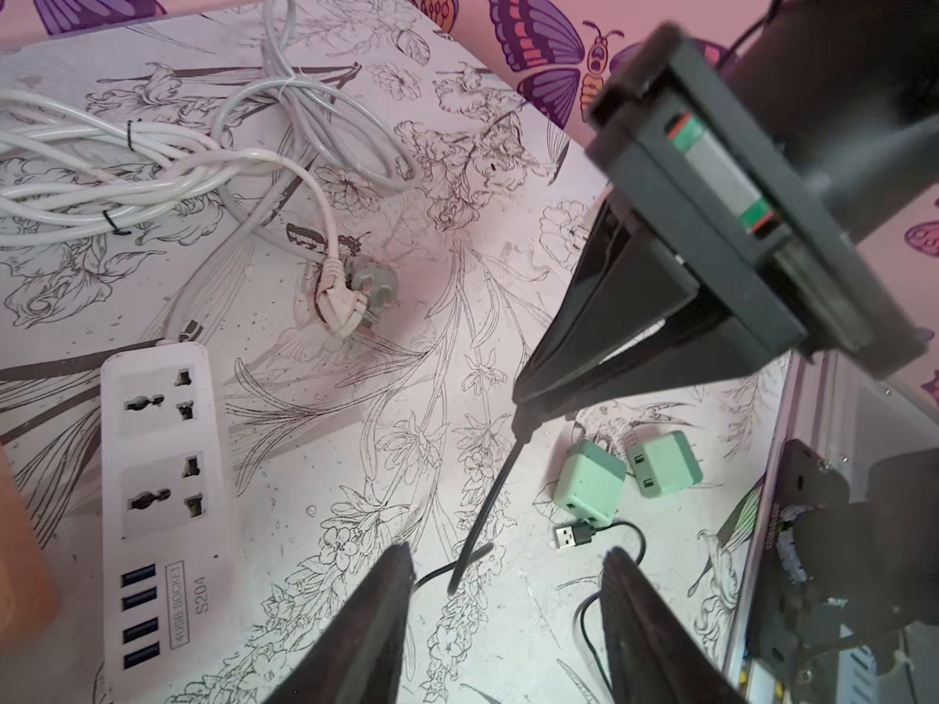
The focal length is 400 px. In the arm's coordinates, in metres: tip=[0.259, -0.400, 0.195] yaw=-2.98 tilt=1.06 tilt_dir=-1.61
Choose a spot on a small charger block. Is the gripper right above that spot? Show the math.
Small charger block: pixel (592, 477)
Where the gripper would land: (412, 593)
Offset right in the picture ~ 0.117 m
Offset up in the picture ~ 0.068 m
Picture right, in the arm's axes = (cos(yaw), sin(yaw)) = (cos(-2.98), sin(-2.98)) = (-0.987, -0.161)
Picture up, in the arm's axes = (-sin(yaw), cos(yaw)) = (0.161, -0.987)
Move = offset right * picture right + offset up * picture up = 0.117 * (-0.987, -0.161) + 0.068 * (0.161, -0.987) = (-0.105, -0.086) m
New position = tip + move = (0.259, -0.400) + (-0.105, -0.086) = (0.154, -0.486) m
Length of the move = sqrt((-0.105)**2 + (-0.086)**2) = 0.136 m
Lined up (within 0.02 m)? 0.136 >= 0.02, so no
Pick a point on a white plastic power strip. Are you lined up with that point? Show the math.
White plastic power strip: pixel (165, 507)
Where the gripper would land: (412, 593)
Offset right in the picture ~ -0.130 m
Offset up in the picture ~ 0.034 m
Picture right, in the arm's axes = (cos(yaw), sin(yaw)) = (cos(-2.98), sin(-2.98)) = (-0.987, -0.161)
Picture up, in the arm's axes = (-sin(yaw), cos(yaw)) = (0.161, -0.987)
Move = offset right * picture right + offset up * picture up = -0.130 * (-0.987, -0.161) + 0.034 * (0.161, -0.987) = (0.134, -0.013) m
New position = tip + move = (0.259, -0.400) + (0.134, -0.013) = (0.393, -0.413) m
Length of the move = sqrt(0.134**2 + (-0.013)**2) = 0.135 m
Lined up (within 0.02 m)? 0.135 >= 0.02, so no
